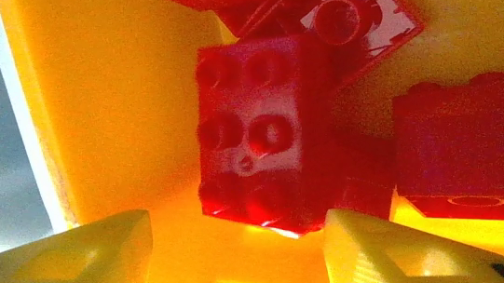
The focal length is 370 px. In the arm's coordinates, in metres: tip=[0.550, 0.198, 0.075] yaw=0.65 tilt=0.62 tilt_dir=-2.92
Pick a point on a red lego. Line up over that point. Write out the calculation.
Red lego: at (461, 137)
Going straight down, the gripper lands at: (237, 227)
Offset right in the picture ≈ 0.045 m
Offset up in the picture ≈ 0.023 m
Picture right, in the arm's axes = (cos(yaw), sin(yaw)) = (cos(0.65), sin(0.65)) = (0.796, 0.605)
Picture up, in the arm's axes = (-sin(yaw), cos(yaw)) = (-0.605, 0.796)
Move = offset right * picture right + offset up * picture up = 0.045 * (0.796, 0.605) + 0.023 * (-0.605, 0.796) = (0.022, 0.046) m
Target = tip + move = (0.550, 0.198) + (0.022, 0.046) = (0.572, 0.244) m
Length of the move = sqrt(0.022^2 + 0.046^2) = 0.051 m
Already lined up (within 0.02 m)? 0.051 >= 0.02, so no
